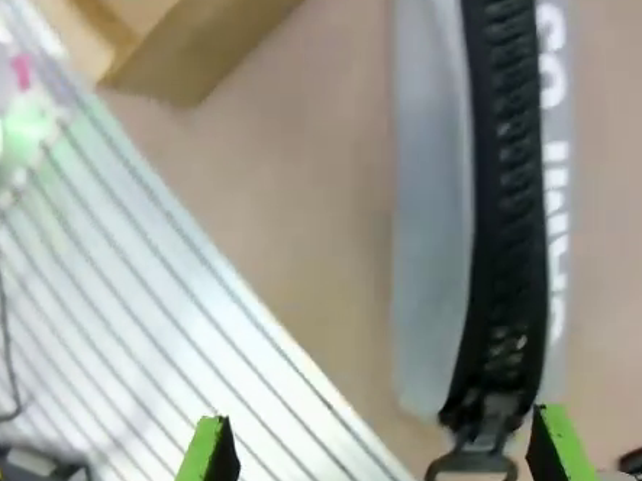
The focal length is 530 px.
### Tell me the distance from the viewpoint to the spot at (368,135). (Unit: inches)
approximately 10.0in

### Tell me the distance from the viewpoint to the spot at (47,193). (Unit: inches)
approximately 18.2in

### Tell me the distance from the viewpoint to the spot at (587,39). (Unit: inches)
approximately 8.8in

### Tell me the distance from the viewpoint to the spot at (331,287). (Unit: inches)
approximately 10.6in

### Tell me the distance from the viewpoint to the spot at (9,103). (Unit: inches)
approximately 17.6in

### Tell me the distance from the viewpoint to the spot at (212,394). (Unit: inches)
approximately 17.7in

